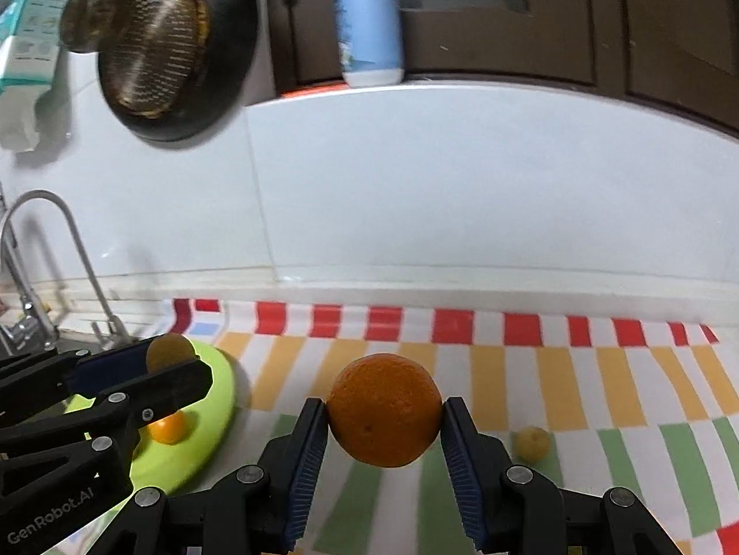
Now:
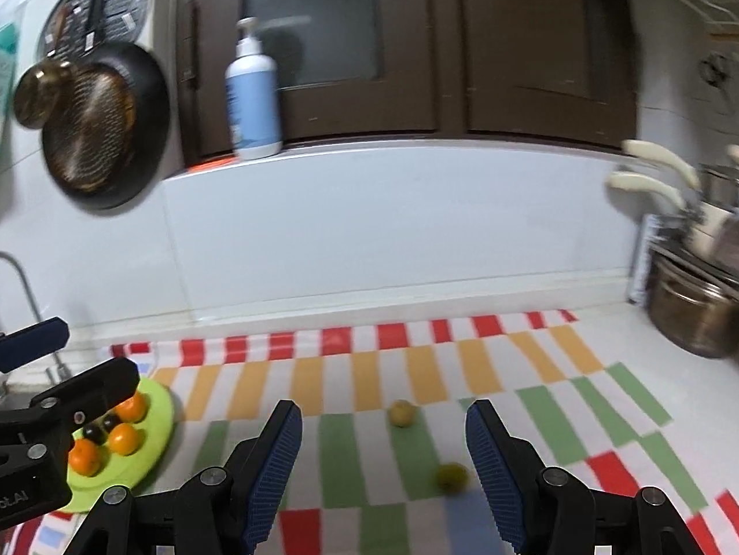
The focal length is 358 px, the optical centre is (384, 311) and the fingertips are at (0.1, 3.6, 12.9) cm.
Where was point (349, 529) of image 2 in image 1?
out of view
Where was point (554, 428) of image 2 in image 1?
[692, 483]
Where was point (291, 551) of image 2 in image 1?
out of view
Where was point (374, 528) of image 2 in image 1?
out of view
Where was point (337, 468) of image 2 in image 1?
[440, 510]
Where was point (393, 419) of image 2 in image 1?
[520, 450]
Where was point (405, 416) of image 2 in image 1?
[538, 451]
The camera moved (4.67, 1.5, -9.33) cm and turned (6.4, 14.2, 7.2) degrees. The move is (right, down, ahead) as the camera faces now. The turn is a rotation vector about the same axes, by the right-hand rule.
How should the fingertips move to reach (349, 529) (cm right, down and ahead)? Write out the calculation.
In image 1: out of view, so can't triangulate
Depth by eye ~ 24.1 cm
Right of the camera ~ -2.7 cm
Down from the camera ~ 17.0 cm
From the fingertips = (right, down, depth) - fingertips = (-2.7, 17.0, 24.1) - (0.1, 3.6, 12.9) = (-2.8, 13.4, 11.2) cm
Between the fingers? no
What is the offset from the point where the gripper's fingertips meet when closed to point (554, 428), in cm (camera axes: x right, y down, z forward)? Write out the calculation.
In image 1: (692, 483)
Lens distortion: too large to triangulate
Depth by eye ~ 31.8 cm
Right of the camera ~ 17.1 cm
Down from the camera ~ 11.8 cm
From the fingertips = (right, down, depth) - fingertips = (17.1, 11.8, 31.8) - (0.1, 3.6, 12.9) = (17.0, 8.2, 18.9) cm
Between the fingers? no
